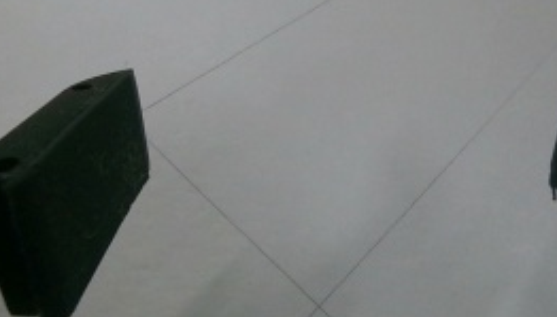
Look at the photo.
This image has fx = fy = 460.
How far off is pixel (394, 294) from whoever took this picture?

12.7 centimeters

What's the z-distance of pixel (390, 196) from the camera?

14.7 centimeters

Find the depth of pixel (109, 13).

19.8 centimeters

